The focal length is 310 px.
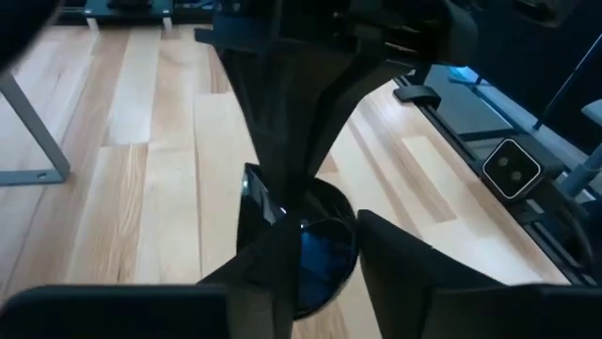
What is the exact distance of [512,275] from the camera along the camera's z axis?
238 millimetres

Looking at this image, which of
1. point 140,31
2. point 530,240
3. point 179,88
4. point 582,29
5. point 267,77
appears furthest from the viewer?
point 582,29

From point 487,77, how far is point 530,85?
308 mm

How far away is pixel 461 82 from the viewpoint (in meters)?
2.241

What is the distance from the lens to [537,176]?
0.255 m

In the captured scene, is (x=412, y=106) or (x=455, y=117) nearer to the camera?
(x=412, y=106)

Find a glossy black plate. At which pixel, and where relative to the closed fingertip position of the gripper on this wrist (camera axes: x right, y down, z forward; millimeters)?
(320, 250), offset (-4, 7, -6)

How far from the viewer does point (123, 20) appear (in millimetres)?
471

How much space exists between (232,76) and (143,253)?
16.2cm

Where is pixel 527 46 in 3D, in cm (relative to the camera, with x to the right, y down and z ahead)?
(139.6, -78.3, 187.6)

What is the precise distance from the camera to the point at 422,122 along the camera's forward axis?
0.370 meters

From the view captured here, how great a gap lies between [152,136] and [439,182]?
29.3 centimetres

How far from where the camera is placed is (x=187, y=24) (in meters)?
0.503

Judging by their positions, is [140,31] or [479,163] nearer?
[479,163]

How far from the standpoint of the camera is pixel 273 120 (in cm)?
12.1

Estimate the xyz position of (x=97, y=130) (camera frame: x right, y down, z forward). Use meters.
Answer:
(-0.208, -0.043, 0.306)

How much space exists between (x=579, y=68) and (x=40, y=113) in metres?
2.287

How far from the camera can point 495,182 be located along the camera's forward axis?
0.290 meters
